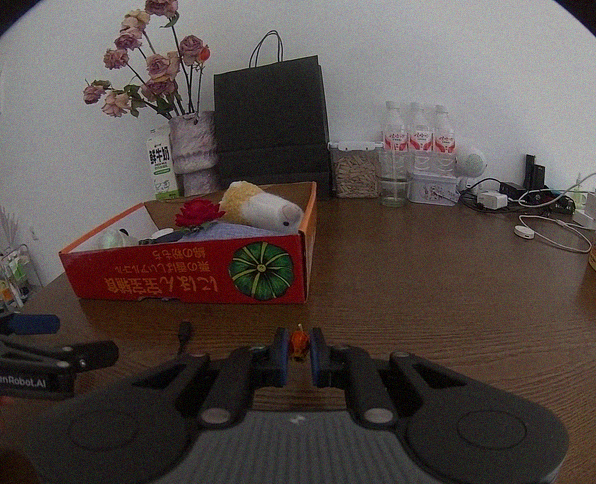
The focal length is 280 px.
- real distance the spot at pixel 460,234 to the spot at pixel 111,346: 457 mm.
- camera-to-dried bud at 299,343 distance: 130 mm.
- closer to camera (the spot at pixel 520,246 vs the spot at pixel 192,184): The spot at pixel 520,246.
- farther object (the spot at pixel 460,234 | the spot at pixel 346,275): The spot at pixel 460,234.
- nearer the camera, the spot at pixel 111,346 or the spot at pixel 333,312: The spot at pixel 111,346.
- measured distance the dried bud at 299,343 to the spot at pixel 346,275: 182 mm.
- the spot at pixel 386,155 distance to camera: 514 mm.
